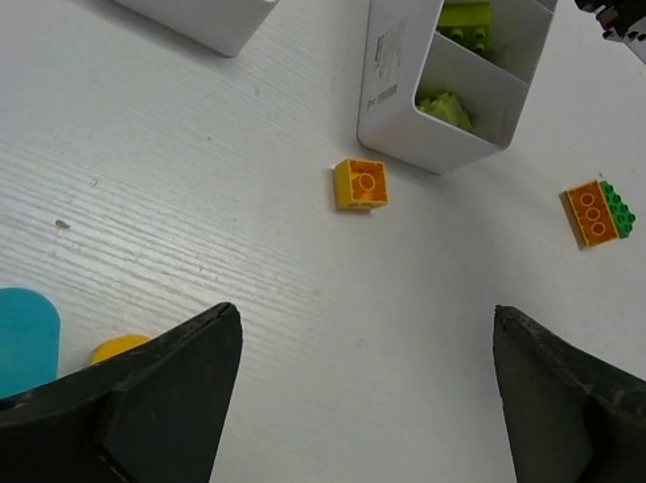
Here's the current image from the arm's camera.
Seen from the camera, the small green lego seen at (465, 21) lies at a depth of 37.4 cm.
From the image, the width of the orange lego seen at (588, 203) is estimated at 3.4 cm.
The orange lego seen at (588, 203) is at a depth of 53.0 cm.
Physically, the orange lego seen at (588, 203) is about 6.1 cm in length.
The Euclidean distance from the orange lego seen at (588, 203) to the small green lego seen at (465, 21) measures 24.6 cm.
